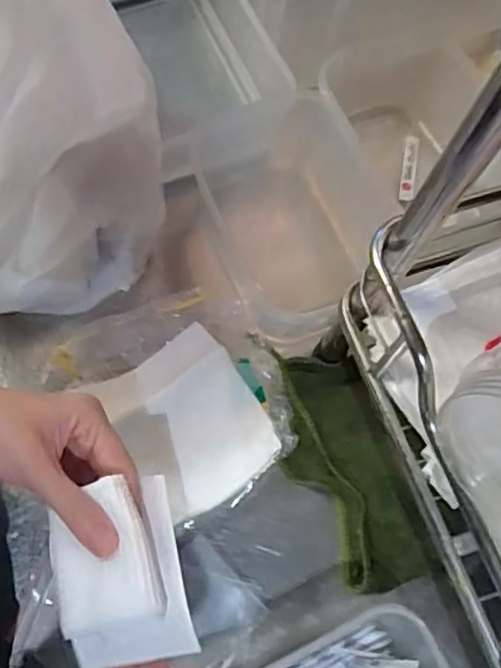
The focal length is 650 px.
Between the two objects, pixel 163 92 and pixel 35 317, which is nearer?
pixel 35 317

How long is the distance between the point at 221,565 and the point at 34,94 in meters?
0.372

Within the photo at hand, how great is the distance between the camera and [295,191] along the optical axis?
0.678 m

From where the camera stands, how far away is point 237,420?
1.786 feet

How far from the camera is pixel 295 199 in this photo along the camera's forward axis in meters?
0.673

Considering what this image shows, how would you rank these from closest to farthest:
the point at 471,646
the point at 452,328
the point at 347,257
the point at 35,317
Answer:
the point at 452,328
the point at 471,646
the point at 35,317
the point at 347,257

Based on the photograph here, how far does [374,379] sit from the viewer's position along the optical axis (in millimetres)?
479

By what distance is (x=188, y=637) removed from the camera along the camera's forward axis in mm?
333

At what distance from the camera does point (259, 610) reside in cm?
50.9

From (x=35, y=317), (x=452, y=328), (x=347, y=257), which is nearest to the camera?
(x=452, y=328)

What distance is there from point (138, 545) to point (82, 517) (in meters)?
0.033

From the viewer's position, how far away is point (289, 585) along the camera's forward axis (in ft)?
1.718

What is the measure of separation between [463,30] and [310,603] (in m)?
0.585

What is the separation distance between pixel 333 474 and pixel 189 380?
14.5 centimetres

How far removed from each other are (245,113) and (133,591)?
435 mm

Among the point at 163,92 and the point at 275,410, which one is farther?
the point at 163,92

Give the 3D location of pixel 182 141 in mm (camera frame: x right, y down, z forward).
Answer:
(-65, -176, 603)

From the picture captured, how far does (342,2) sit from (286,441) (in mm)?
394

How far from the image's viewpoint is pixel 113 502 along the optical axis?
0.341m

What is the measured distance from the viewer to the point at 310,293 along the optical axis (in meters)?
0.654

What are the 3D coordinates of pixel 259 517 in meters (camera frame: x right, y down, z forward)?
(0.006, 0.154, 0.539)

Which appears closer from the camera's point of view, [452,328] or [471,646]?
[452,328]

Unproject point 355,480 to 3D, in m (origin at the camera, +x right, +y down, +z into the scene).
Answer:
(0.085, 0.124, 0.556)
